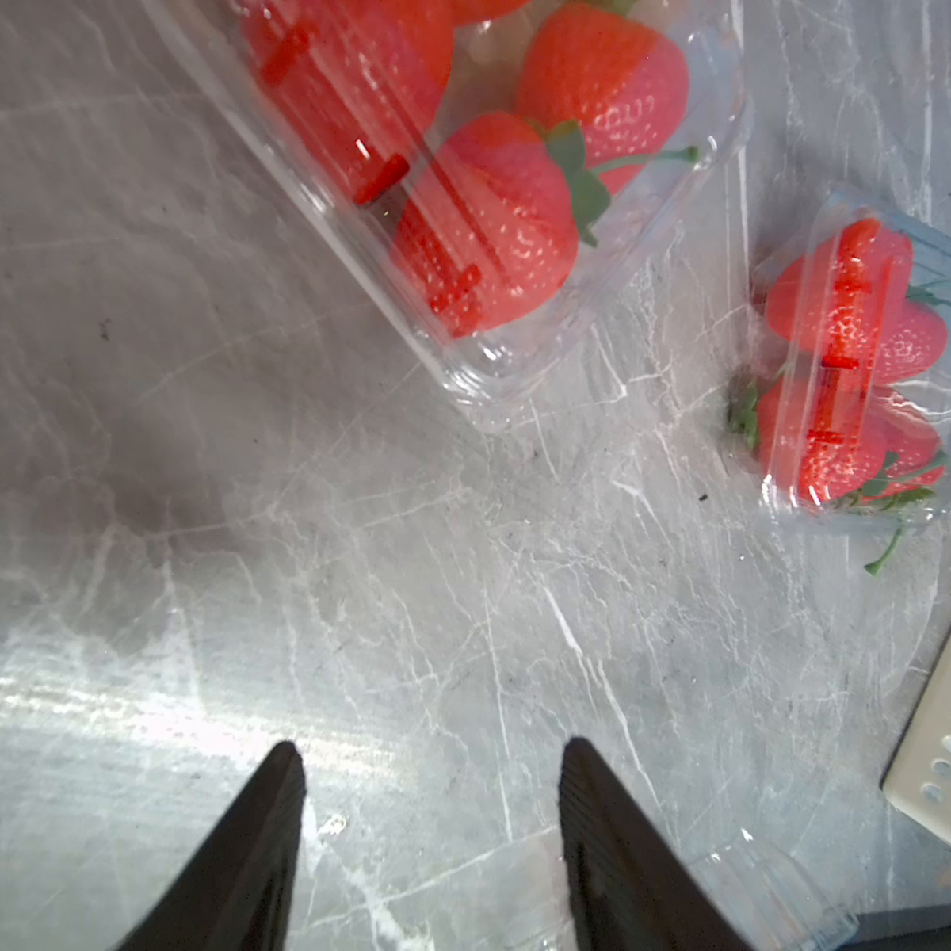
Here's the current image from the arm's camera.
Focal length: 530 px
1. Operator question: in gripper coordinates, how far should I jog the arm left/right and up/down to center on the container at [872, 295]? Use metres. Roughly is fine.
right: 0.14 metres / up: 0.06 metres
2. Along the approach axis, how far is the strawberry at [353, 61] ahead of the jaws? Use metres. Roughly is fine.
~0.04 metres
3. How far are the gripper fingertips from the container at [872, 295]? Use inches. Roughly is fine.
~7 inches
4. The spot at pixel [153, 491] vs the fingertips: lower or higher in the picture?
higher
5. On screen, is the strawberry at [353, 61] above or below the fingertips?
above
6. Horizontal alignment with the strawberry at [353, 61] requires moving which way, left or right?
left
